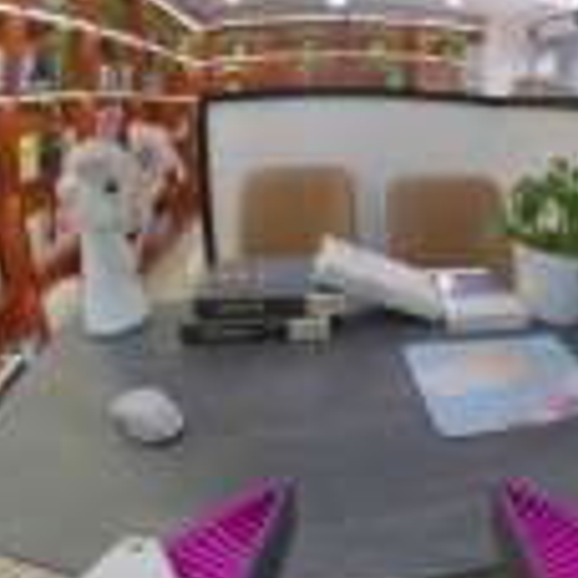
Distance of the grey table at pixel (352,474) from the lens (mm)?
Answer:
Around 408 mm.
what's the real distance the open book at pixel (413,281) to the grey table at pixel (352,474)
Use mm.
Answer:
~409 mm
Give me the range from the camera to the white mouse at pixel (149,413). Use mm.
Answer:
The white mouse at pixel (149,413) sits about 472 mm away.
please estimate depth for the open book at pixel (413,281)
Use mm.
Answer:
734 mm.
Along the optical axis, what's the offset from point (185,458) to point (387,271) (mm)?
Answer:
Point (387,271) is 290 mm farther back.
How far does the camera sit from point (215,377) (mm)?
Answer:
Point (215,377) sits about 590 mm away.
